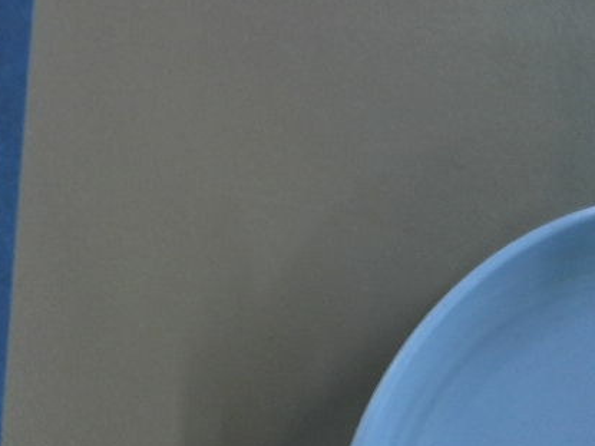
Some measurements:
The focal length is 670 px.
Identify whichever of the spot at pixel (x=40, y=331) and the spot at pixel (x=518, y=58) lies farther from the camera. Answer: spot at pixel (x=518, y=58)
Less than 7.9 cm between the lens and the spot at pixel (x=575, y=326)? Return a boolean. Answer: False
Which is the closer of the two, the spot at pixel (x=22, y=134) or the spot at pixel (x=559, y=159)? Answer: spot at pixel (x=22, y=134)
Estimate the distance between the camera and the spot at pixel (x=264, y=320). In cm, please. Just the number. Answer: 18.2
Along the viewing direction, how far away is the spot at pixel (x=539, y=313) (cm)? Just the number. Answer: 18.3
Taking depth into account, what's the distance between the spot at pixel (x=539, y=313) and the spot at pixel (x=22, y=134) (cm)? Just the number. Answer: 14.7
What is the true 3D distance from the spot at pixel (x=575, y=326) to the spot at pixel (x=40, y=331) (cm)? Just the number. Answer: 14.5
